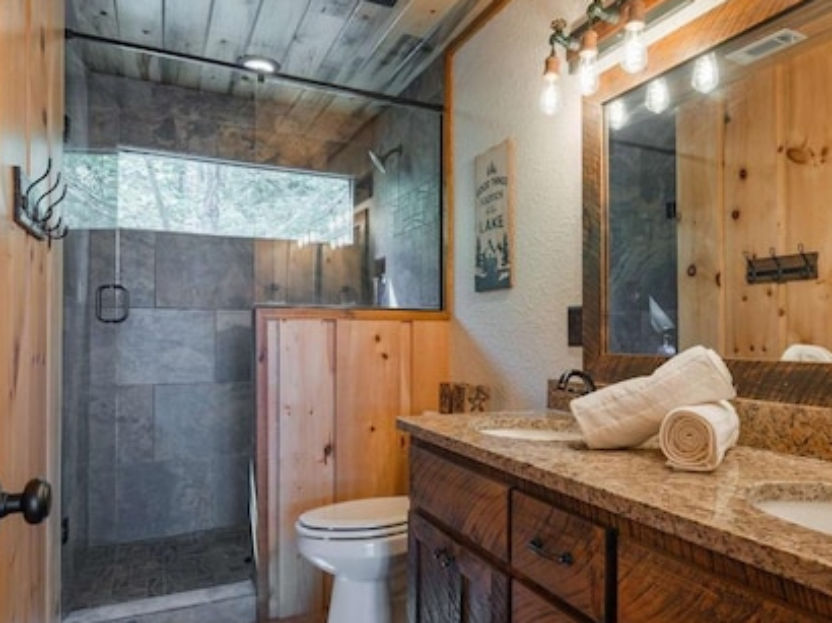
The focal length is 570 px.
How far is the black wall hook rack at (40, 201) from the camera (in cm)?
143.0
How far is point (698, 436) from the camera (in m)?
1.08
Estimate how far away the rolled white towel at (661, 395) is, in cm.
122.1
